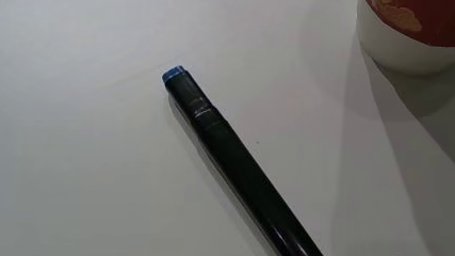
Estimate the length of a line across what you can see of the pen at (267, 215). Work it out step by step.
Physical size ≈ 1.7 cm
Edge pixels: (256, 224), (285, 203)
Apparent size = √((285 - 256)² + (224 - 203)²) = 36 px
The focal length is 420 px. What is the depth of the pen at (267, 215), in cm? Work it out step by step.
Distance from the camera = focal length × physical size / apparent size = 420 × 1.7 / 36 = 19.8 cm
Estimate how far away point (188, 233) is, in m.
0.209
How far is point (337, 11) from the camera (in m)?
0.253
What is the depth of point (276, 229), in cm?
19.1
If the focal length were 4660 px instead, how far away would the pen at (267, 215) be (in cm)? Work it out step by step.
Distance from the camera = focal length × physical size / apparent size = 4660 × 1.7 / 36 = 220.1 cm
